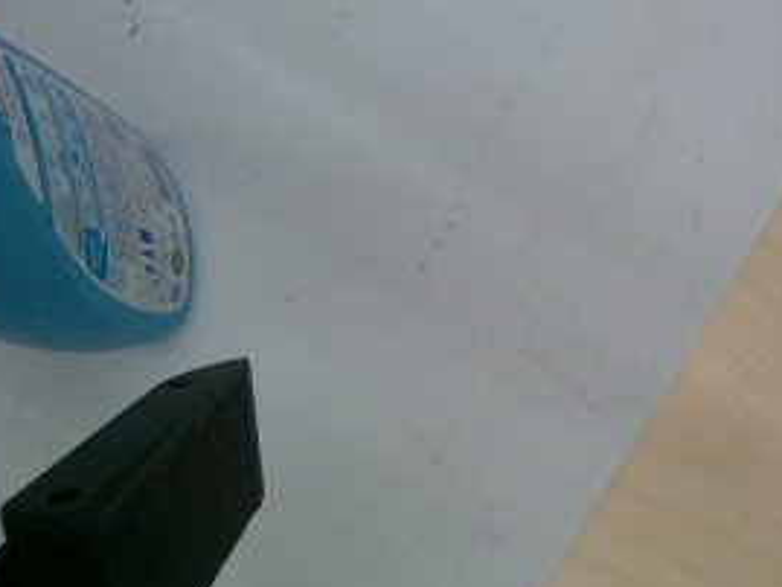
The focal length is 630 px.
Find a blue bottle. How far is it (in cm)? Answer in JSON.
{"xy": [30, 245], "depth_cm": 16.1}
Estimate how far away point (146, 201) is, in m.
0.222
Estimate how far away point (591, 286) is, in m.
0.273
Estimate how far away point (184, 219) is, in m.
0.257
